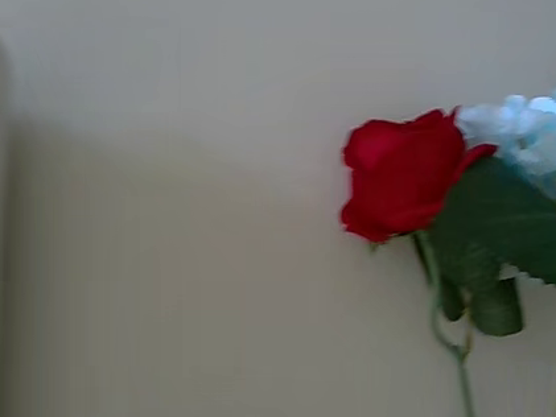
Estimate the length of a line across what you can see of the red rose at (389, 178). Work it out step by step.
Physical size ~ 8.6 cm
Edges: (346, 227), (447, 115)
Apparent size = sqrt((447 - 346)**2 + (227 - 115)**2) = 151 px
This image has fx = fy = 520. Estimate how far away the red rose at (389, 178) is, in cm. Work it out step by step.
Depth = focal length * physical size / apparent size = 520 * 8.6 / 151 = 29.6 cm
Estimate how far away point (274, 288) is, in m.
0.31
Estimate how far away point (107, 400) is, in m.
0.29
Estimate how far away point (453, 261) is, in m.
0.28
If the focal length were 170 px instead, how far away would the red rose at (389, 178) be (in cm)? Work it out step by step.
Depth = focal length * physical size / apparent size = 170 * 8.6 / 151 = 9.7 cm
